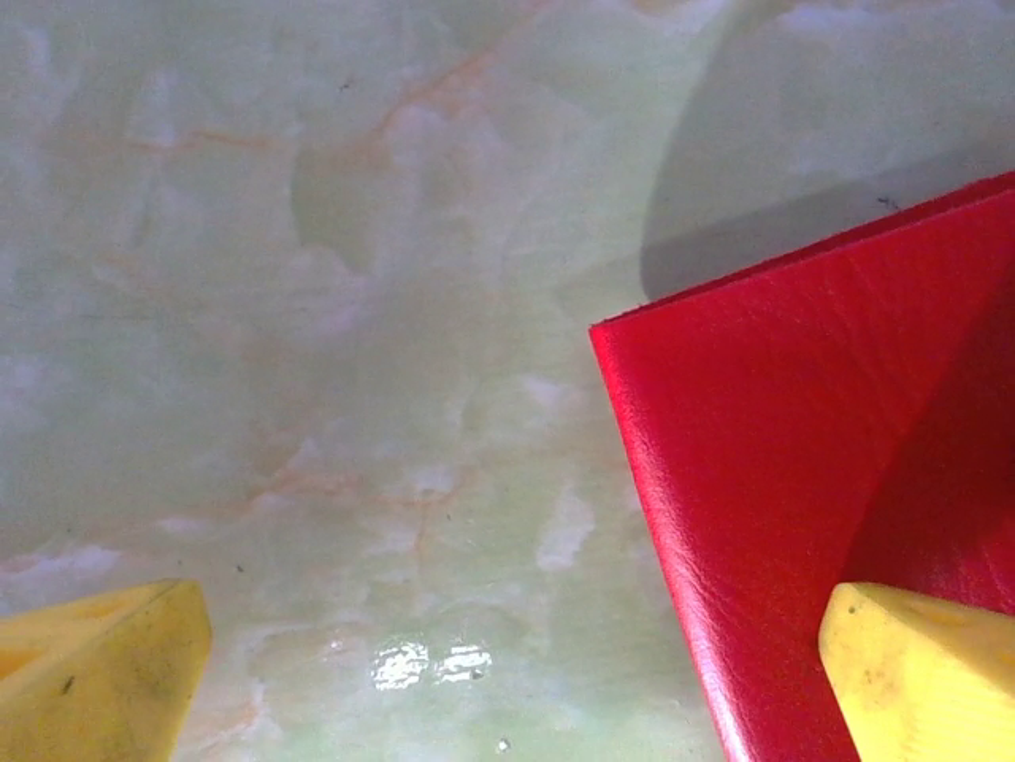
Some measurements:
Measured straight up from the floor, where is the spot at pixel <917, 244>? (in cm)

Its height is 1.6cm.

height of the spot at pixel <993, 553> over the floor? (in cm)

Its height is 1.7cm.

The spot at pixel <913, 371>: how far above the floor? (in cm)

It's 1.6cm up.

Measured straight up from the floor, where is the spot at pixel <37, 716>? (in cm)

It's 4.1cm up.

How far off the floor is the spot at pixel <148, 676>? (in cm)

It's 2.5cm up.

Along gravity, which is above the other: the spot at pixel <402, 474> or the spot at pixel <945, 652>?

The spot at pixel <945, 652> is higher.

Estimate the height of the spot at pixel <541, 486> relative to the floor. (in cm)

Its height is 0.0cm.

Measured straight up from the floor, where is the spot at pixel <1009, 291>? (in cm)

Its height is 1.7cm.

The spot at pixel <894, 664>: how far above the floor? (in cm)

It's 3.0cm up.

